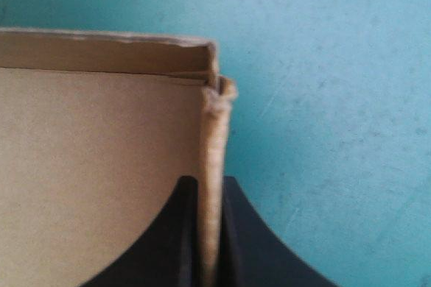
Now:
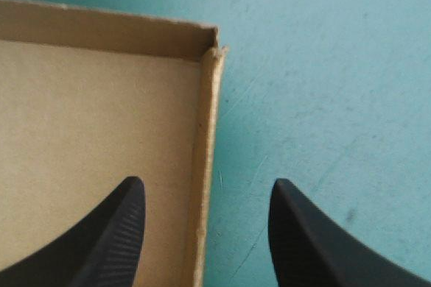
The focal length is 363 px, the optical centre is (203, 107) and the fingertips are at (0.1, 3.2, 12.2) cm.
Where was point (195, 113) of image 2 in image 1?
[191, 155]
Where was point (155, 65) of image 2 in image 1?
[129, 87]
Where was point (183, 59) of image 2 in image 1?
[169, 76]
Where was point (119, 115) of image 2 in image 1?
[83, 161]
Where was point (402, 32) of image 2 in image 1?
out of view
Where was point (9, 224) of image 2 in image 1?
out of view
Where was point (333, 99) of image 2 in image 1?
[394, 119]
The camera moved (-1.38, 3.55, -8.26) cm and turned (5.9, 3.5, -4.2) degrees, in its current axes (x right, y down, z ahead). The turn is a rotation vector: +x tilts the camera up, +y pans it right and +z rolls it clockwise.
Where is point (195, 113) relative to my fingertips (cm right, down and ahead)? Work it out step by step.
Same point in image 1: (191, 155)
Lens distortion: small
Corrected for the turn = (191, 155) rotated by (-5.9, -3.5, 4.2) degrees = (163, 192)
Parallax in y = 192 - 113 = 79 px
Pixels from centre = 192 - 107 = 85 px
Depth = (focal length * move down - pixels from centre * move ahead) / parallax = (363 * 3.55 - 85 * (-8.26)) / 79 = (1288.65 - (-702.1)) / 79 = 1990.75 / 79 = 25.2 cm
Right of the camera = (x - centre x) * depth / focal length = (195 - 203) * 25.2 / 363 = -0.6 cm
Down from the camera = (y - centre y) * depth / focal length = (113 - 107) * 25.2 / 363 = 0.4 cm
Offset = (right, down, depth) - fingertips = (-0.6, 0.4, 25.2) - (0.1, 3.2, 12.2) = (-0.7, -2.8, 13.0) cm
Between the fingers? no
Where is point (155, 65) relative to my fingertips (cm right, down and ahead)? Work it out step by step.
Same point in image 1: (129, 87)
Lens distortion: small
Corrected for the turn = (129, 87) rotated by (-5.9, -3.5, 4.2) degrees = (106, 118)
Parallax in y = 118 - 65 = 53 px
Pixels from centre = 118 - 107 = 11 px
Depth = (focal length * move down - pixels from centre * move ahead) / parallax = (363 * 3.55 - 11 * (-8.26)) / 53 = (1288.65 - (-90.86)) / 53 = 1379.51 / 53 = 26.0 cm
Right of the camera = (x - centre x) * depth / focal length = (155 - 203) * 26.0 / 363 = -3.4 cm
Down from the camera = (y - centre y) * depth / focal length = (65 - 107) * 26.0 / 363 = -3.0 cm
Offset = (right, down, depth) - fingertips = (-3.4, -3.0, 26.0) - (0.1, 3.2, 12.2) = (-3.5, -6.2, 13.8) cm
Between the fingers? no
